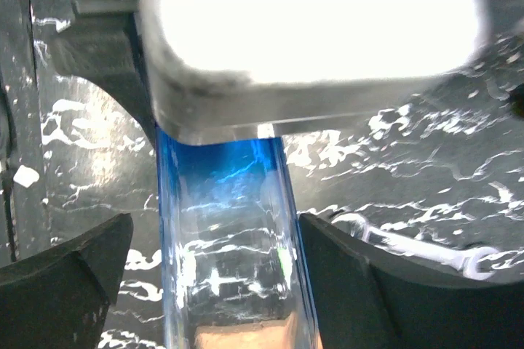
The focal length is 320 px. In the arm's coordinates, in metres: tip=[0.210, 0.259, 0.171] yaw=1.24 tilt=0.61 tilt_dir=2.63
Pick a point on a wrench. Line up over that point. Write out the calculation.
Wrench: at (463, 259)
Going straight down, the gripper lands at: (193, 153)
Gap right in the image ≈ 0.312 m
Gap up in the image ≈ -0.136 m
Image right, in the arm's axes = (cos(yaw), sin(yaw)) = (cos(1.24), sin(1.24)) = (0.325, 0.946)
Image up, in the arm's axes = (-sin(yaw), cos(yaw)) = (-0.946, 0.325)
Move = gap right × image right + gap up × image up = 0.312 × (0.325, 0.946) + (-0.136) × (-0.946, 0.325) = (0.230, 0.251) m
New position = tip + move = (0.210, 0.259) + (0.230, 0.251) = (0.440, 0.510) m
Distance to move = √(0.230² + 0.251²) = 0.340 m
Lined up to begin with (within 0.02 m)? 0.340 ≥ 0.02, so no
